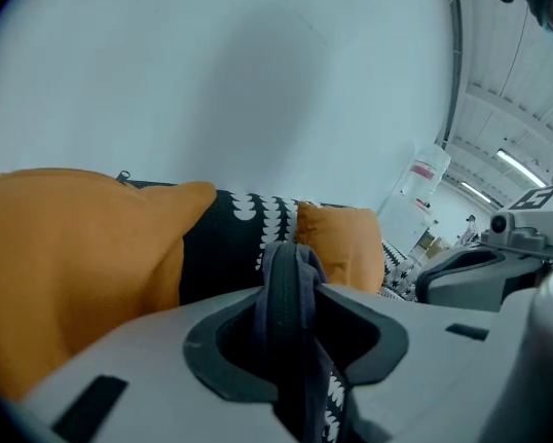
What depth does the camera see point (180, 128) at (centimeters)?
20.0 centimeters
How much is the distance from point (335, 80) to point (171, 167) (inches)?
15.8 inches
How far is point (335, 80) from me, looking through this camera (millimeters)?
271 millimeters
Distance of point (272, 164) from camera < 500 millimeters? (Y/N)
Y
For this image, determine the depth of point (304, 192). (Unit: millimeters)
457 millimeters
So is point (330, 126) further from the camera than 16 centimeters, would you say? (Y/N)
Y
